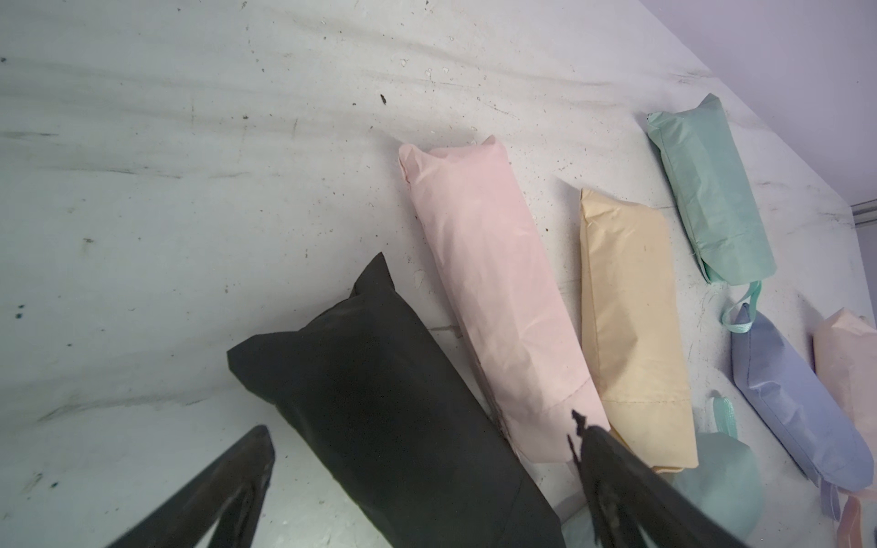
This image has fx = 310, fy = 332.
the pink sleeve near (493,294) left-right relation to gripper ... right
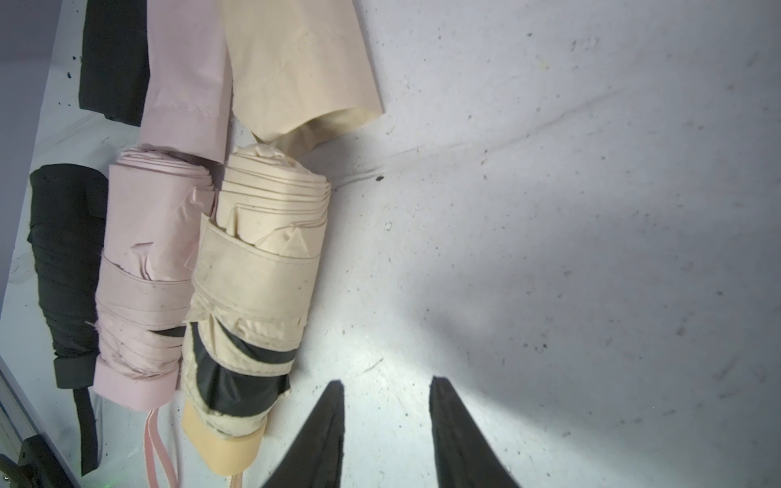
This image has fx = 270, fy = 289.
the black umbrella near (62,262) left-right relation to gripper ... left
